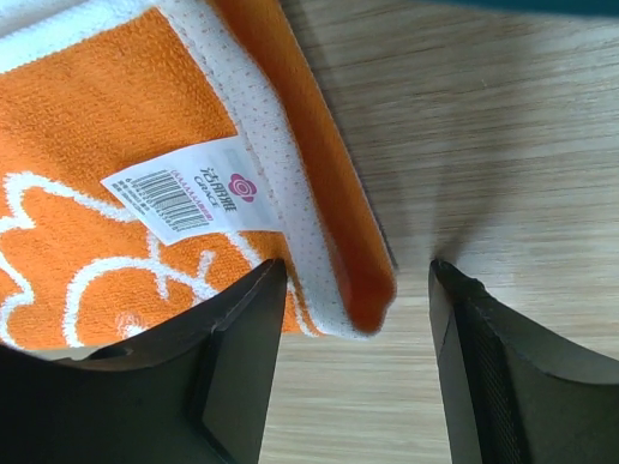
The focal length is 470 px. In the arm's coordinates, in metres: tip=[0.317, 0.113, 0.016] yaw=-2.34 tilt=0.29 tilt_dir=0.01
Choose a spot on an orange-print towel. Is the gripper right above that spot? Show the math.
Orange-print towel: pixel (126, 53)
Where the gripper would land: (355, 272)
Offset right in the image ~ -0.056 m
Offset up in the image ~ 0.067 m
Image right, in the arm's axes = (cos(yaw), sin(yaw)) = (cos(-2.34), sin(-2.34)) = (-0.696, -0.718)
Image up, in the arm's axes = (-sin(yaw), cos(yaw)) = (0.718, -0.696)
Move = offset right * image right + offset up * image up = -0.056 * (-0.696, -0.718) + 0.067 * (0.718, -0.696) = (0.087, -0.006) m
Target = tip + move = (0.317, 0.113) + (0.087, -0.006) = (0.404, 0.107) m
Distance to move = sqrt(0.087**2 + (-0.006)**2) = 0.087 m
Lined up (within 0.02 m)? 0.087 >= 0.02, so no
